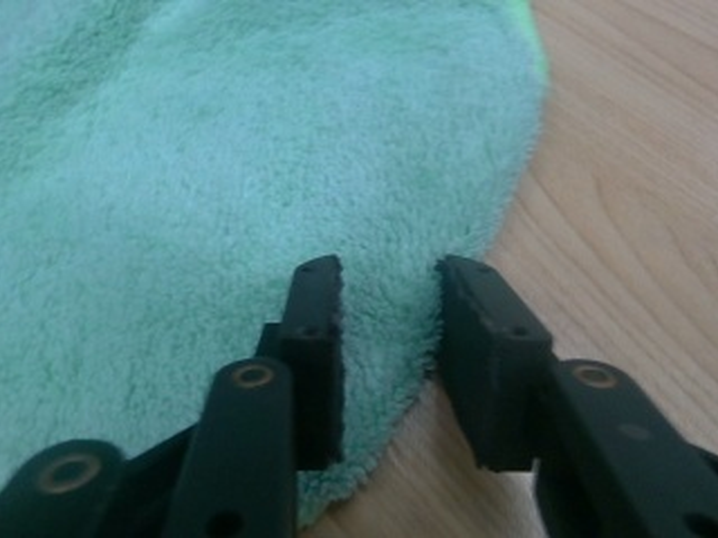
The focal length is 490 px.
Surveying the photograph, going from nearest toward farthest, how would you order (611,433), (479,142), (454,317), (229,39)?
(611,433) < (454,317) < (479,142) < (229,39)

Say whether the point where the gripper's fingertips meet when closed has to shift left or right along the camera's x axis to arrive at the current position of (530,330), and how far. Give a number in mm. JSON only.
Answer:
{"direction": "right", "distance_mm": 18}

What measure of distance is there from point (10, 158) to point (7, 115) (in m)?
0.014

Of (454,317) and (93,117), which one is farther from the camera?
(93,117)

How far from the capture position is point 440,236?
0.329 ft

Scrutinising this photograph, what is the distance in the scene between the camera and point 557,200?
12.4 cm

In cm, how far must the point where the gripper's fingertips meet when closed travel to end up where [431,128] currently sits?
4.0

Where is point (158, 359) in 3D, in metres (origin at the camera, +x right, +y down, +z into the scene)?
(-0.039, 0.017, 0.093)

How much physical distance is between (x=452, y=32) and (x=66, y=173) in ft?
0.341

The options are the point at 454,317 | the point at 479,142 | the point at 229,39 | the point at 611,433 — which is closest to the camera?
the point at 611,433

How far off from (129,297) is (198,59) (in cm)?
7.2

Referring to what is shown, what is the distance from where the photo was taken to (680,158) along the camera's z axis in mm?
127

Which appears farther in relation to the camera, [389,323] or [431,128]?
[431,128]

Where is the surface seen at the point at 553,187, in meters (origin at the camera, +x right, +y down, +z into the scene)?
(0.049, -0.021, 0.125)

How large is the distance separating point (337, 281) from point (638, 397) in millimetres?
50

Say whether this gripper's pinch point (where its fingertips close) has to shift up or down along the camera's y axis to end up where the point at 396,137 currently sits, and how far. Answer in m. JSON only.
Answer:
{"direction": "up", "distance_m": 0.037}

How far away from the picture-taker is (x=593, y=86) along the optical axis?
0.449 ft

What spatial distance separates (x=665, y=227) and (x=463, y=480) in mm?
78

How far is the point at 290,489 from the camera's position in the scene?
0.172ft

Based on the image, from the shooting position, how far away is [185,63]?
0.132 meters

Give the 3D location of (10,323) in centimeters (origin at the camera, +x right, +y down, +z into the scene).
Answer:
(-7.0, 1.1, 9.5)

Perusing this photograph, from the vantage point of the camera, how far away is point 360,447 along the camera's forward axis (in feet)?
0.294

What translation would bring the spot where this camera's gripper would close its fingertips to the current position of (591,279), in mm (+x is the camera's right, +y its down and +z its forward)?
(48, -4, 3)

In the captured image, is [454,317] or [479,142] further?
[479,142]

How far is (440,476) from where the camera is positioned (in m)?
0.101

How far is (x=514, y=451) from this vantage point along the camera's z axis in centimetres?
7.4

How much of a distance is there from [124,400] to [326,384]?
1.72 inches
